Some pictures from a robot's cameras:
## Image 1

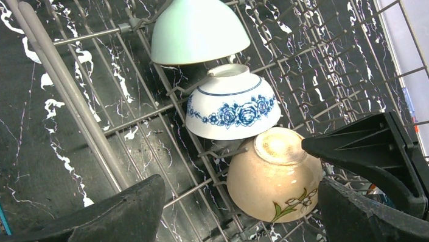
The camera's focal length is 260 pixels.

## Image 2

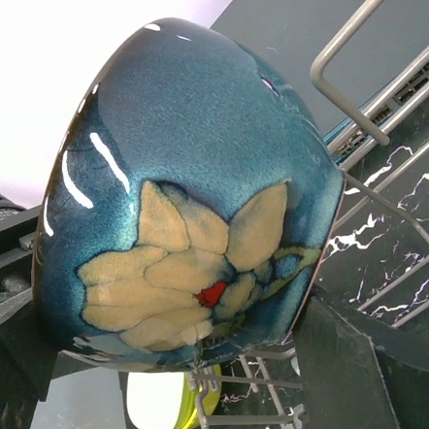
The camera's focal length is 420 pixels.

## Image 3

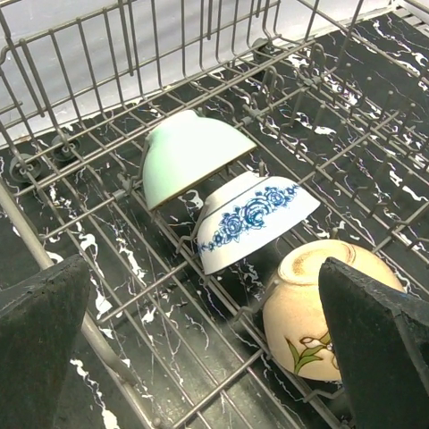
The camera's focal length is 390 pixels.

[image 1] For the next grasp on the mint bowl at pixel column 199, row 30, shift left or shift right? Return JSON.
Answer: {"answer": "left"}
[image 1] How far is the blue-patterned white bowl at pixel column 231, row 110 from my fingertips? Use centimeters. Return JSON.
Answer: {"answer_cm": 13.7}
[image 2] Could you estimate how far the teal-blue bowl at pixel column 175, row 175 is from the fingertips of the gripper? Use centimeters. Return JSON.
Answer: {"answer_cm": 6.6}
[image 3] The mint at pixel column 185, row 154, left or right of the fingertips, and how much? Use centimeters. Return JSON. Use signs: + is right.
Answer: {"right_cm": -1.8}
